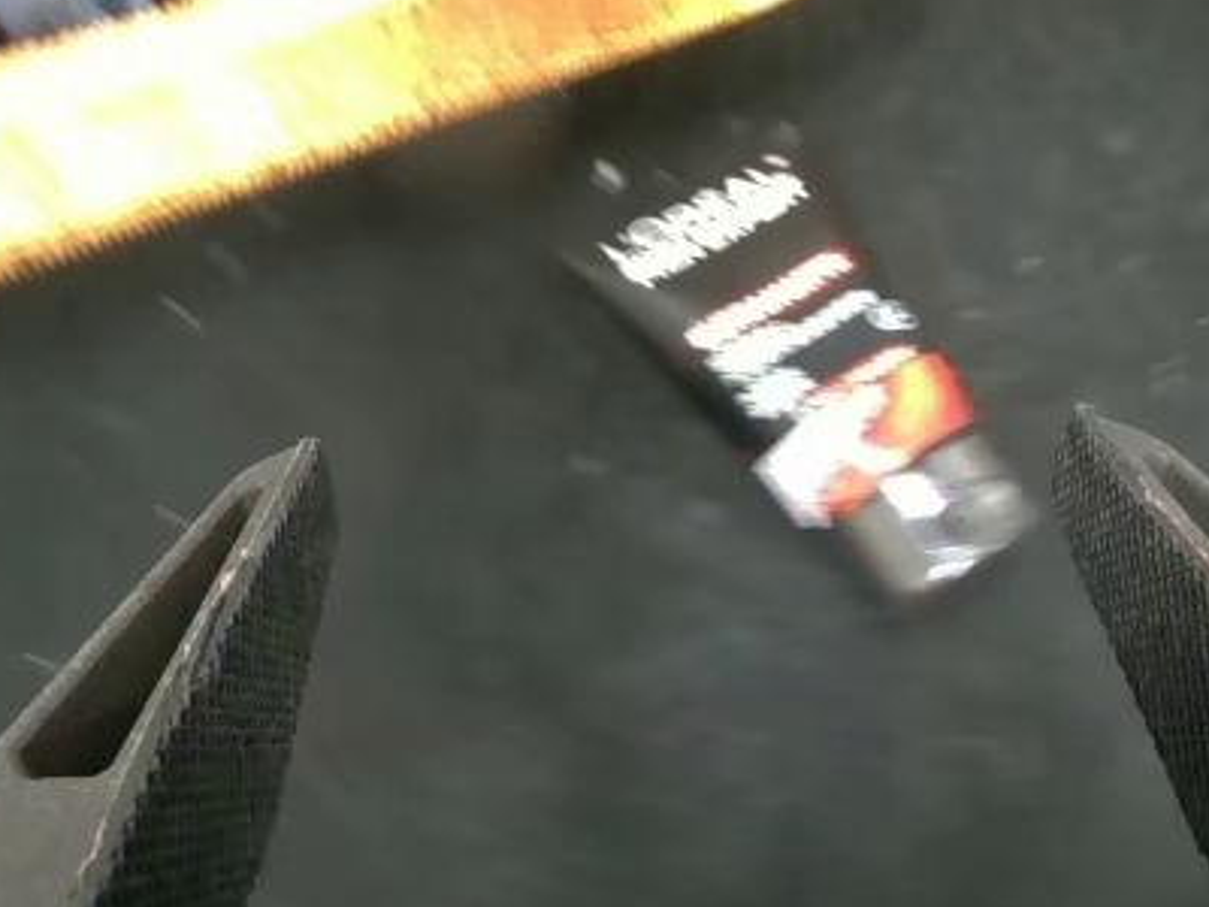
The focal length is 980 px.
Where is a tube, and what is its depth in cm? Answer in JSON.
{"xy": [726, 264], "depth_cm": 25.5}
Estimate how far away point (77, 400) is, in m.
0.24
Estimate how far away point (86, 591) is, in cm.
23.3
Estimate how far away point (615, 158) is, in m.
0.27
